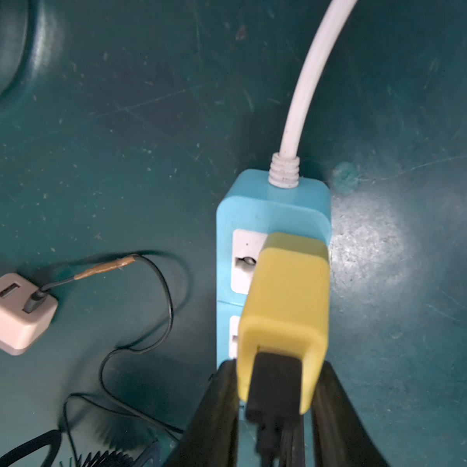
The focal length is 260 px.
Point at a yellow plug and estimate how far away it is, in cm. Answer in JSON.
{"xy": [283, 326], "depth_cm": 7.5}
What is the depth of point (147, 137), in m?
0.136
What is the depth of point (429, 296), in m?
0.151
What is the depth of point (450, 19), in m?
0.097
